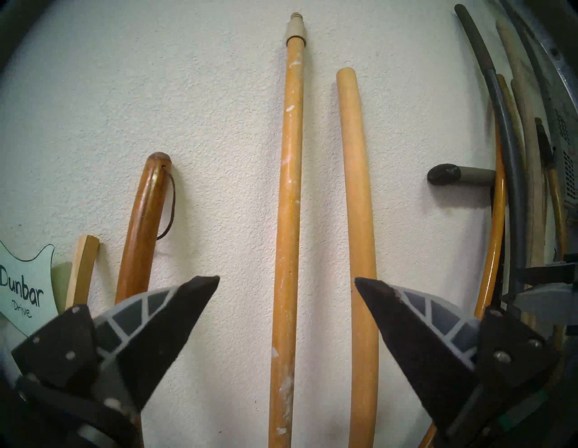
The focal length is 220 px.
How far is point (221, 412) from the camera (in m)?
0.296
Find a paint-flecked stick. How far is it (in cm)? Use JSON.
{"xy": [289, 187], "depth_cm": 22.9}
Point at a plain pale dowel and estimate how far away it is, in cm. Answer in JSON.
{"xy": [356, 187], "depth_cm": 26.2}
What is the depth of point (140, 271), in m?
0.203
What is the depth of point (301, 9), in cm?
30.3
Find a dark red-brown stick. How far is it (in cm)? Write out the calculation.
Position in the image: (141, 218)
Edge pixels: (128, 226), (158, 231)
Apparent size = √((158 − 128)² + (231 − 226)²) = 30 px
Real size ≈ 3.0 cm
Distance = focal length × real size / apparent size = 220 × 3.0 / 30 = 22.0 cm
